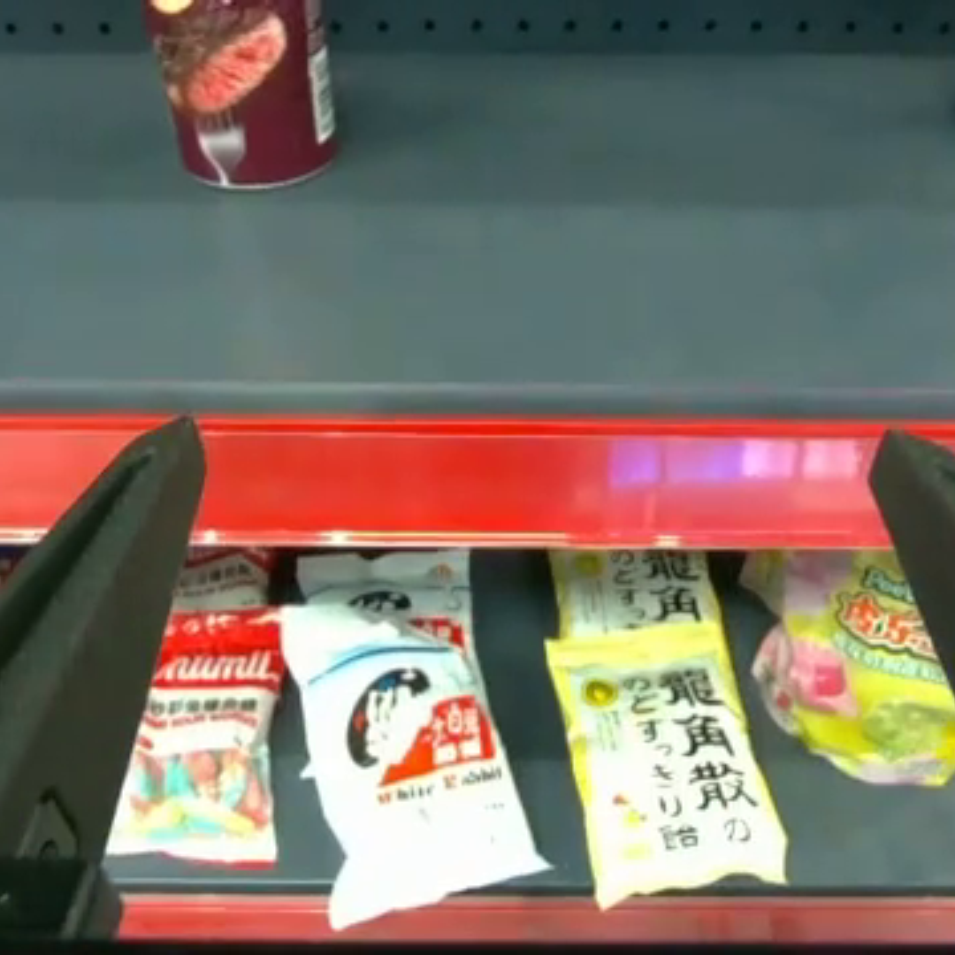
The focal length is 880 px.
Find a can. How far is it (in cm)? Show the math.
Position in the image: (242, 49)
Edges: (167, 98), (331, 82)
Size in pixels = √((331 - 167)² + (98 - 82)²) = 165 px
Real size ≈ 6.1 cm
Distance = focal length × real size / size in pixels = 880 × 6.1 / 165 = 32.5 cm
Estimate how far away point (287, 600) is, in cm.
65.3
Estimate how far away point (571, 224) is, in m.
0.318
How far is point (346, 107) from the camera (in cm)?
39.4
